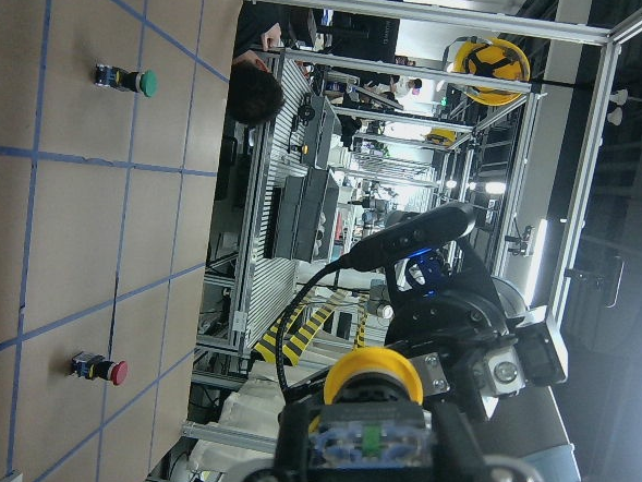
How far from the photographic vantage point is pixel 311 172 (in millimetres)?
2048

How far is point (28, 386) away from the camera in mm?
684

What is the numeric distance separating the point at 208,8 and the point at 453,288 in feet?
3.272

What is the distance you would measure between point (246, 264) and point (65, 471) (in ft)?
3.438

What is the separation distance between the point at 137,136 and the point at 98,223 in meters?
0.175

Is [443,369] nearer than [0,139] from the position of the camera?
Yes

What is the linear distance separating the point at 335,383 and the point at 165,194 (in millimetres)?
888

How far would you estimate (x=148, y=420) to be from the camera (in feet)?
3.624

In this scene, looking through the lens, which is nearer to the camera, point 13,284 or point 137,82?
point 13,284

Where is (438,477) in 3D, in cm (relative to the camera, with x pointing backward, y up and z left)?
(-12.6, -5.9, -3.0)

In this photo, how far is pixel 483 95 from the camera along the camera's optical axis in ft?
6.742

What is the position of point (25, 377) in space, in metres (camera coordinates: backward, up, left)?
(-0.674, -0.179, 0.387)

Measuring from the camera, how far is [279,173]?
2070 mm

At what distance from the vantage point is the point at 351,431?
0.142m

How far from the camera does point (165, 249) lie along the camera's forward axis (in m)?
1.060

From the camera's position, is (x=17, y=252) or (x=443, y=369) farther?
(x=17, y=252)

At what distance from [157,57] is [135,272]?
15.18 inches

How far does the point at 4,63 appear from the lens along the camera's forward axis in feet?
1.865

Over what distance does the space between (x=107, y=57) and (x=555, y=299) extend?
3.511 ft

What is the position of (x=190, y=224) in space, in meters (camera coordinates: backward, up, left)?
(-1.175, 0.039, 0.299)

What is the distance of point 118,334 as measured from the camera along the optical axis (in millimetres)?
912

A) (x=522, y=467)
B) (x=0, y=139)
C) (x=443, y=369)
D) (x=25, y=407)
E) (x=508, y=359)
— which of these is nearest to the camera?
(x=522, y=467)

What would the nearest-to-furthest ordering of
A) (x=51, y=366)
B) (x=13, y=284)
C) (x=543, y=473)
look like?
(x=543, y=473), (x=13, y=284), (x=51, y=366)
